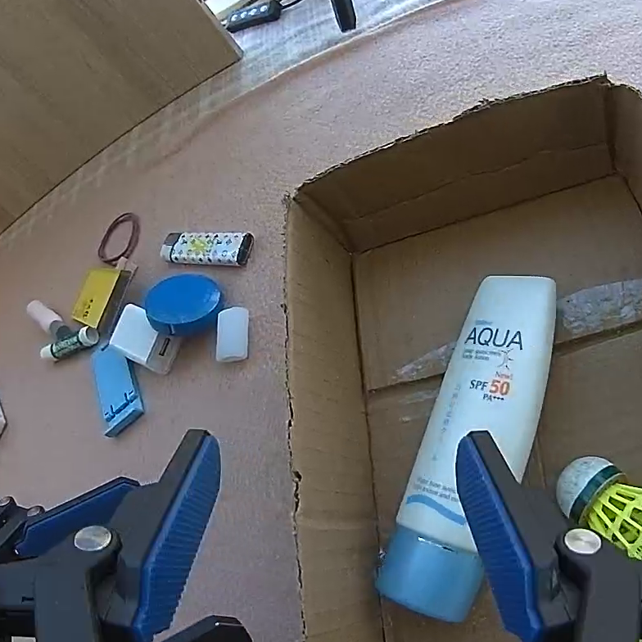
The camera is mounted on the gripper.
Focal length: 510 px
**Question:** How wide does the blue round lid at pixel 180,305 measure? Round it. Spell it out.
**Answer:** Five centimetres

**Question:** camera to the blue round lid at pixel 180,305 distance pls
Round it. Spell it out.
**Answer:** Thirty centimetres

